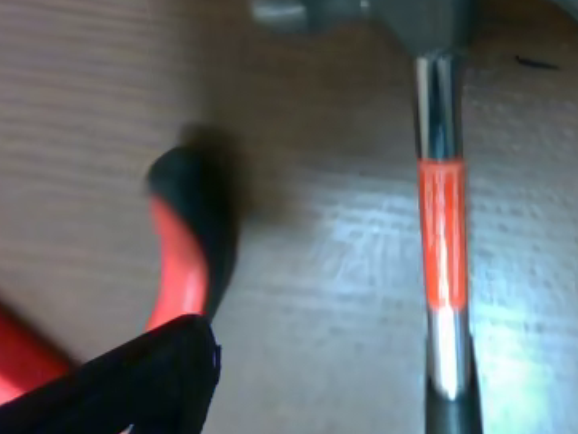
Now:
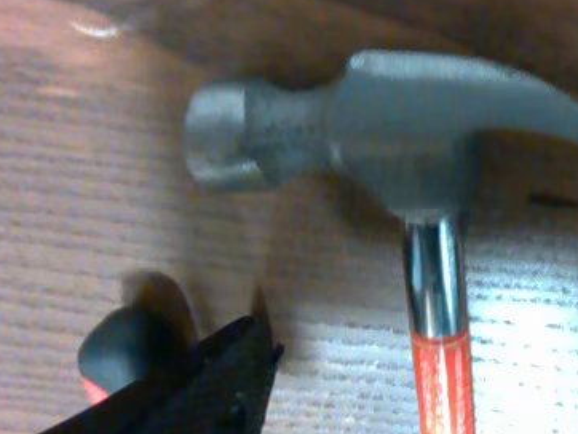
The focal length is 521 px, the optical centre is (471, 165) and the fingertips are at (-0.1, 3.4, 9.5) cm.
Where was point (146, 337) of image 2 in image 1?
[197, 173]
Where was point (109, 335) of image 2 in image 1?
[170, 165]
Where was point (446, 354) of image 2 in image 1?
[445, 176]
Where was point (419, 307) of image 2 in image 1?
[424, 134]
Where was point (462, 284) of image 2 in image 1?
[458, 120]
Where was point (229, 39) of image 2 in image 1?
out of view
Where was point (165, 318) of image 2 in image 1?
[210, 162]
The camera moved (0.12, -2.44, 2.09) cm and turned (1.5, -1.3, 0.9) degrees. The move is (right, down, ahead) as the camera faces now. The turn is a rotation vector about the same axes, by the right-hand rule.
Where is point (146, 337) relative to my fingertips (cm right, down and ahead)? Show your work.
In image 1: (197, 173)
Lens distortion: small
Without the rotation = (197, 173) rotated by (-1.5, 1.3, -0.9) degrees = (212, 191)
Shift in y = 191 - 337 = -146 px
Pixels from centre = 191 - 165 = 26 px
Depth = (focal length * move down - pixels from centre * move ahead) / shift = (521 * (-2.44) - 26 * 2.09) / (-146) = (-1271.24 - 54.34) / (-146) = -1325.58 / (-146) = 9.1 cm
Right of the camera = (x - centre x) * depth / focal length = (146 - 471) * 9.1 / 521 = -5.7 cm
Down from the camera = (y - centre y) * depth / focal length = (337 - 165) * 9.1 / 521 = 3.0 cm
Offset = (right, down, depth) - fingertips = (-5.7, 3.0, 9.1) - (-0.1, 3.4, 9.5) = (-5.6, -0.4, -0.4) cm
Between the fingers? no
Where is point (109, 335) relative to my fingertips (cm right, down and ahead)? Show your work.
In image 1: (170, 165)
Lens distortion: small
Without the rotation = (170, 165) rotated by (-1.5, 1.3, -0.9) degrees = (186, 183)
Shift in y = 183 - 335 = -152 px
Pixels from centre = 183 - 165 = 18 px
Depth = (focal length * move down - pixels from centre * move ahead) / shift = (521 * (-2.44) - 18 * 2.09) / (-152) = (-1271.24 - 37.62) / (-152) = -1308.86 / (-152) = 8.6 cm
Right of the camera = (x - centre x) * depth / focal length = (109 - 471) * 8.6 / 521 = -6.0 cm
Down from the camera = (y - centre y) * depth / focal length = (335 - 165) * 8.6 / 521 = 2.8 cm
Offset = (right, down, depth) - fingertips = (-6.0, 2.8, 8.6) - (-0.1, 3.4, 9.5) = (-5.9, -0.6, -0.9) cm
Between the fingers? no
